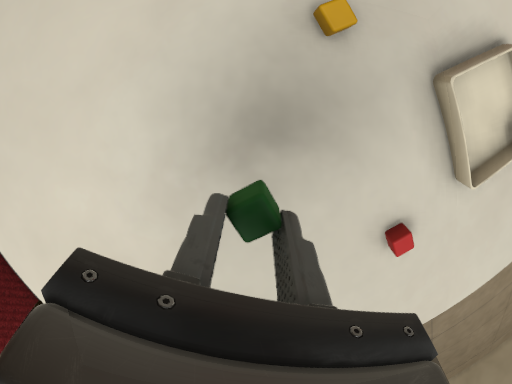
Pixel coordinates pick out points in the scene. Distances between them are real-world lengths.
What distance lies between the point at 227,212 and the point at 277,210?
2.9cm

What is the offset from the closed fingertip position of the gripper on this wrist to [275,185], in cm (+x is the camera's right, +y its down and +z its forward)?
(2.0, -2.0, 7.4)

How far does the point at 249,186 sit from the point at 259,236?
0.029 metres

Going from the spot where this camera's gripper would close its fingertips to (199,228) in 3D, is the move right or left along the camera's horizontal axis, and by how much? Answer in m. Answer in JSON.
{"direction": "left", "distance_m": 0.021}

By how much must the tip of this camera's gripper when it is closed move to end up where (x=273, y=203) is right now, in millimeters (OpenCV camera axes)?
(13, -8, -11)

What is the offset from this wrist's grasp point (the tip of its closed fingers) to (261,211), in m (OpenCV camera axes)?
(0.006, -0.005, -0.021)

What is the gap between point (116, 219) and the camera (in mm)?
241

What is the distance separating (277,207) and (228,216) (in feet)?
0.101

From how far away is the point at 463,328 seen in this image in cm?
158.6

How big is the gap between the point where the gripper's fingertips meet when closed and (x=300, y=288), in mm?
68

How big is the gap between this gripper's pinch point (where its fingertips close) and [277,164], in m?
0.080

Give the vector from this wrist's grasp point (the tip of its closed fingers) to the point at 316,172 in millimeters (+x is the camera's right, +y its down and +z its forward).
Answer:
(56, -32, 69)

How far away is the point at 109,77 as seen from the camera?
185 mm

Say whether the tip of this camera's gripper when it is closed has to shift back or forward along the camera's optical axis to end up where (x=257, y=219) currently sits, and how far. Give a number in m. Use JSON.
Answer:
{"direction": "back", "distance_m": 0.019}

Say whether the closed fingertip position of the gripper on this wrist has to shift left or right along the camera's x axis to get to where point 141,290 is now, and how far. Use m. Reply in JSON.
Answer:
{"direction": "left", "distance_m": 0.025}

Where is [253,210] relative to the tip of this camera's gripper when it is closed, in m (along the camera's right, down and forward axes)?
(0.002, -0.005, -0.021)

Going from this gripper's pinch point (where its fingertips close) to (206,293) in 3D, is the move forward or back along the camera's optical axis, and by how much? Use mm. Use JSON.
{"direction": "back", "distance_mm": 92}

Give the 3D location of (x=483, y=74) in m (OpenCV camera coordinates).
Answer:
(0.240, -0.124, 0.172)

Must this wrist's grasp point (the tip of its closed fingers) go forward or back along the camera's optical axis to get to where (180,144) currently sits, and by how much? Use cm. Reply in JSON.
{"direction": "forward", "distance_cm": 5.9}

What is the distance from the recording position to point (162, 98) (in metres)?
0.195
